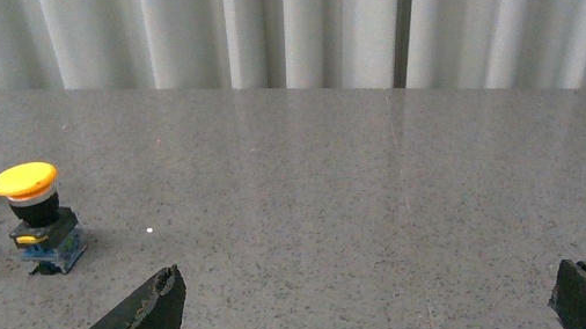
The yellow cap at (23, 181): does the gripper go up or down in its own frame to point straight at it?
down
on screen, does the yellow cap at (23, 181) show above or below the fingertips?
above
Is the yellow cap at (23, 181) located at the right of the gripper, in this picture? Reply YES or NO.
NO
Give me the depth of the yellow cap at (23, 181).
29.8 cm
